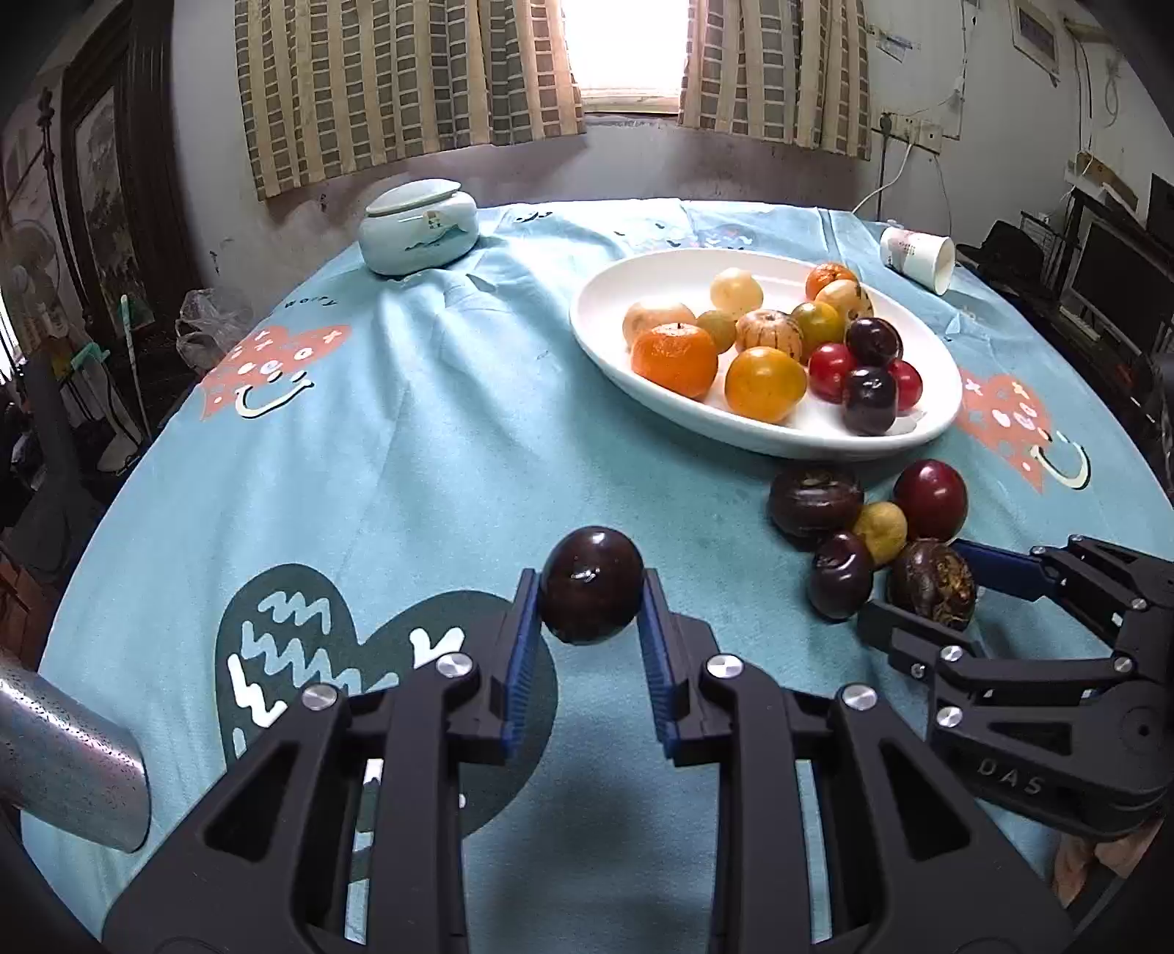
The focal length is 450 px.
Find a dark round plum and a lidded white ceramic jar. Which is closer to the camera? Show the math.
Dark round plum: pixel (591, 585), depth ≈ 10.2 cm
Lidded white ceramic jar: pixel (419, 228), depth ≈ 38.5 cm
Depths: 10.2 < 38.5
Closer to the camera: dark round plum
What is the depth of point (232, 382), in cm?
28.5
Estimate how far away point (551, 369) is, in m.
0.269
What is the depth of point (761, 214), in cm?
51.3
